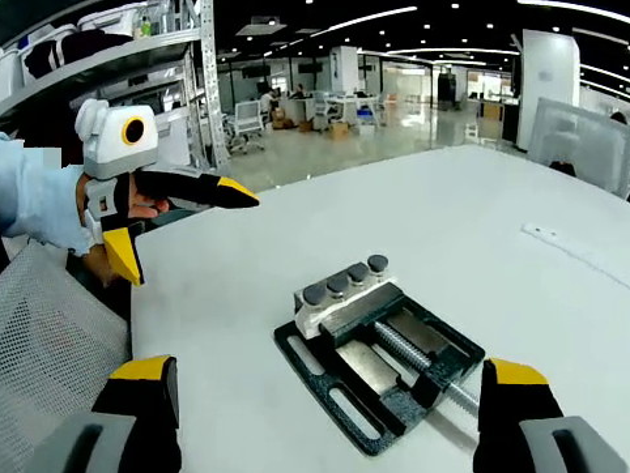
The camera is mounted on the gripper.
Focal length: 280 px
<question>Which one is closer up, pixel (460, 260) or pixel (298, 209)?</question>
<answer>Pixel (460, 260).</answer>
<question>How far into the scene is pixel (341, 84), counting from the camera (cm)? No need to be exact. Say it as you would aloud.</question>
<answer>Four hundred seventy-one centimetres.</answer>
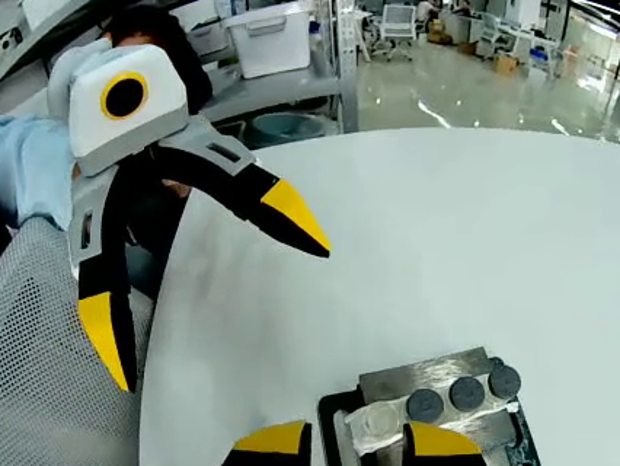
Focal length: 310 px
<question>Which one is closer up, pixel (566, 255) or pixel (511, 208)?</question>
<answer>Pixel (566, 255).</answer>
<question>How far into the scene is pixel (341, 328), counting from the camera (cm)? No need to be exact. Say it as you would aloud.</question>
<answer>Twenty-three centimetres.</answer>
